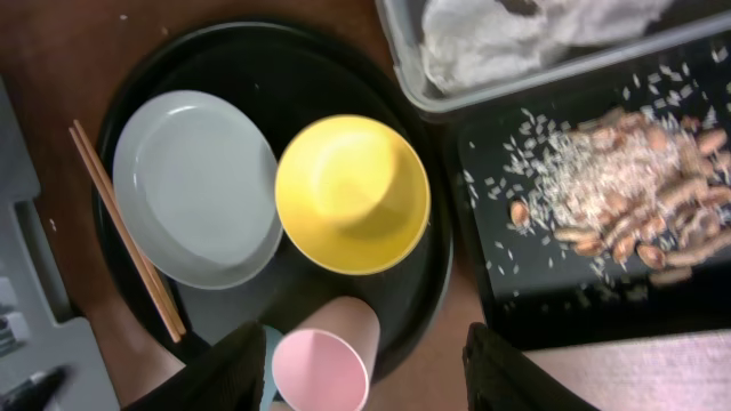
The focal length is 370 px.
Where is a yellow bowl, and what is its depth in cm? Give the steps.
Location: (354, 198)
Endpoints: (352, 115), (352, 274)
Size in the image = 274 - 115 = 159 px
Actual size ≈ 12.9 cm
Distance from the camera = focal length · actual size / size in the image = 370 · 12.9 / 159 = 30.0 cm
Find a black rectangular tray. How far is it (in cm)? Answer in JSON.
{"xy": [552, 306], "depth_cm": 30.4}
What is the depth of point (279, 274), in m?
0.364
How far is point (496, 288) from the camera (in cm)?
31.3
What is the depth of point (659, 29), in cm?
23.9
